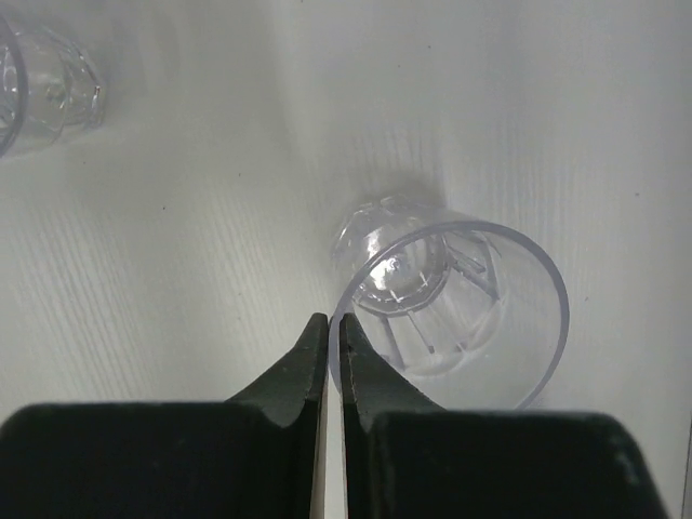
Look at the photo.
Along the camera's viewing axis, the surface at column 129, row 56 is 7.6 in out.
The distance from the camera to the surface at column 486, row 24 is 7.8 in.
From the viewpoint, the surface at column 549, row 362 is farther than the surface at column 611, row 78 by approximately 1.8 in.
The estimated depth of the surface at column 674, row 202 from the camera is 9.1 in.
